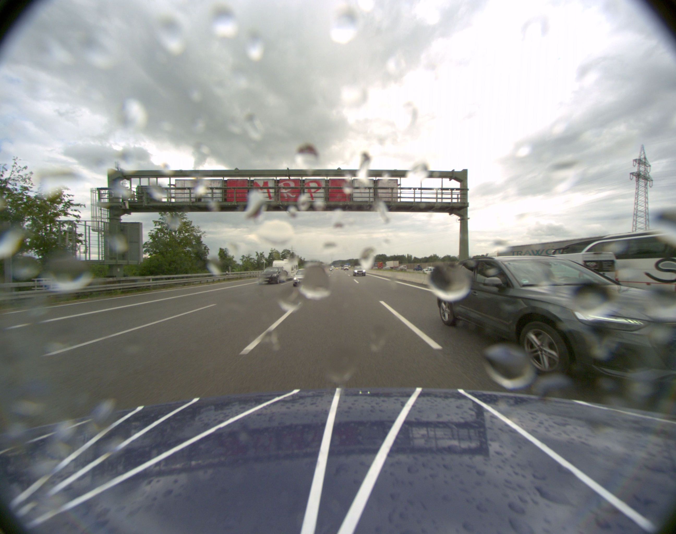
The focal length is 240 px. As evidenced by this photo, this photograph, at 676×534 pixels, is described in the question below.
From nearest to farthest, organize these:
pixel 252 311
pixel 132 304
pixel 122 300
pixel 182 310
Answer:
1. pixel 252 311
2. pixel 182 310
3. pixel 132 304
4. pixel 122 300

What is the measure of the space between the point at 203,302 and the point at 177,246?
123ft

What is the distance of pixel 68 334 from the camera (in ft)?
21.4

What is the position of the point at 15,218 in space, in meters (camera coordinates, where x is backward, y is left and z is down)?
(-28.10, 38.33, -5.99)

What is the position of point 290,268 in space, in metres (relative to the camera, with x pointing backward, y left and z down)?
(-29.30, 6.03, -0.16)

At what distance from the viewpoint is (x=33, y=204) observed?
78.3ft

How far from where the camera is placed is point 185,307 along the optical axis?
10726 mm

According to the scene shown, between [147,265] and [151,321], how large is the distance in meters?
34.8

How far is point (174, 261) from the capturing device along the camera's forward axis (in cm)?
3761

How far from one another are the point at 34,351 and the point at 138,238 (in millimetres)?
15420

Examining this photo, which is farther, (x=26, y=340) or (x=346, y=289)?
(x=346, y=289)

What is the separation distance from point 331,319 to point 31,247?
112 feet

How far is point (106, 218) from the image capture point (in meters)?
16.8

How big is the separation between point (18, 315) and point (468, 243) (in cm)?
2369

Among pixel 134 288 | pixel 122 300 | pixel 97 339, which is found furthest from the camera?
pixel 134 288

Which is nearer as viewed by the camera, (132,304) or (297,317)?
(297,317)

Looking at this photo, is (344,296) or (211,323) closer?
(211,323)

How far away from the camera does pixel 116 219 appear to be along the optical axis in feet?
56.3

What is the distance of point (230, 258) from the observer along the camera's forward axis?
66.0 meters

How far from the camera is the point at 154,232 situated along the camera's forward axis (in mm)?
41773

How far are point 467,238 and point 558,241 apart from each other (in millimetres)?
12540

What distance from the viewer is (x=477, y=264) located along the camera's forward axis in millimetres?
64794

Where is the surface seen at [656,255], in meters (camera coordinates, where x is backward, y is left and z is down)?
(-12.38, -16.51, -0.76)
